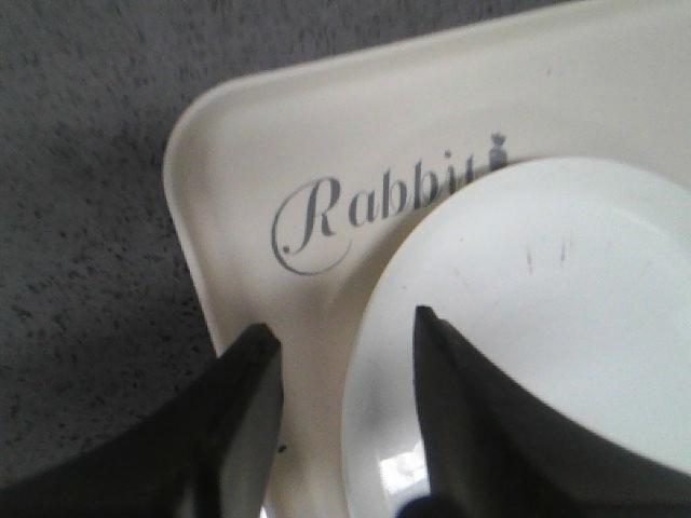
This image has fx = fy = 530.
Which sits closer to the camera, the point at (95,327) or the point at (238,430), in this frame?
The point at (238,430).
What's the spatial distance between the point at (191,259) and the point at (581,349)? Measure in inches.
Around 5.8 inches, point to point.
How far back from the lens is the point at (172,234)? Measure in inches.
It's roughly 7.1 inches from the lens.
